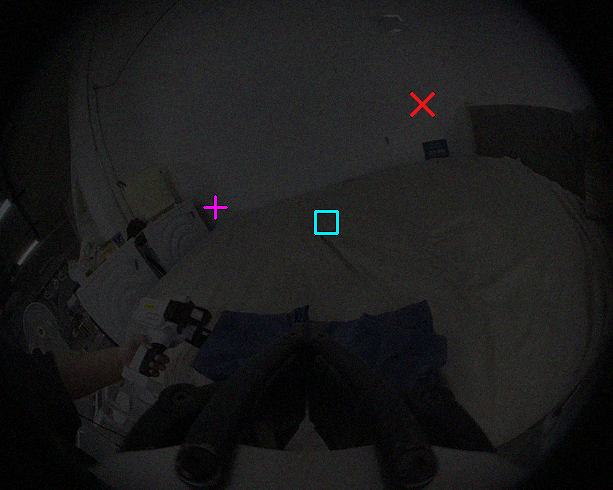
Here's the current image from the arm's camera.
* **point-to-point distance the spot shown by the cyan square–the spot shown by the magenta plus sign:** 1293 mm
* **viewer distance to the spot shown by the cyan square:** 611 mm
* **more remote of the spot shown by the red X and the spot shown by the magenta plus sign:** The spot shown by the magenta plus sign
